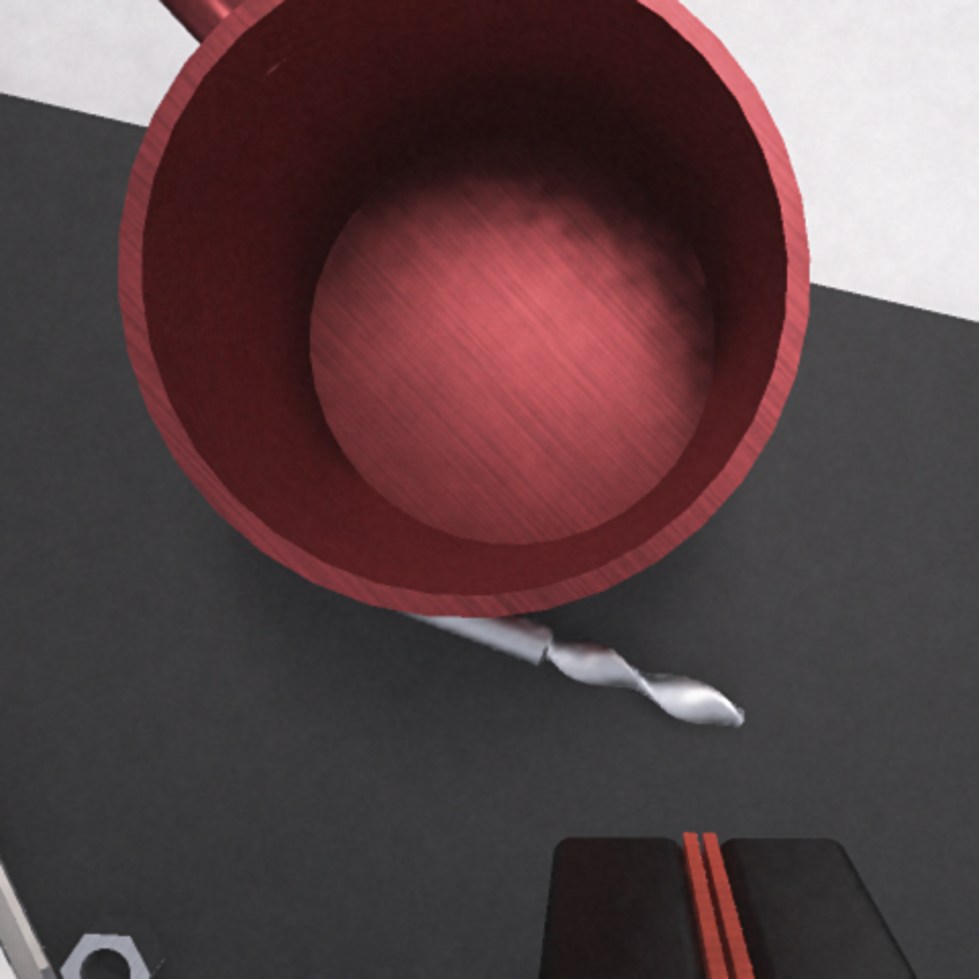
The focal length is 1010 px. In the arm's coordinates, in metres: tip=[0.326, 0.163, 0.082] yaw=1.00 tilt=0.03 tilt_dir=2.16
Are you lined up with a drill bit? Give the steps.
Drill bit: pixel (590, 663)
Spot straight below the gripper: (644, 679)
Offset right in the image: about -0.011 m
Offset up in the image: about 0.002 m
Image right, in the arm's axes = (cos(yaw), sin(yaw)) = (cos(1.00), sin(1.00)) = (0.540, 0.841)
Image up, in the arm's axes = (-sin(yaw), cos(yaw)) = (-0.841, 0.540)
Move = offset right * image right + offset up * image up = -0.011 * (0.540, 0.841) + 0.002 * (-0.841, 0.540) = (-0.008, -0.008) m
New position = tip + move = (0.326, 0.163) + (-0.008, -0.008) = (0.318, 0.155) m
Distance to move = sqrt((-0.008)^2 + (-0.008)^2) = 0.011 m
Lined up (within 0.02 m)? 0.011 < 0.02, so yes
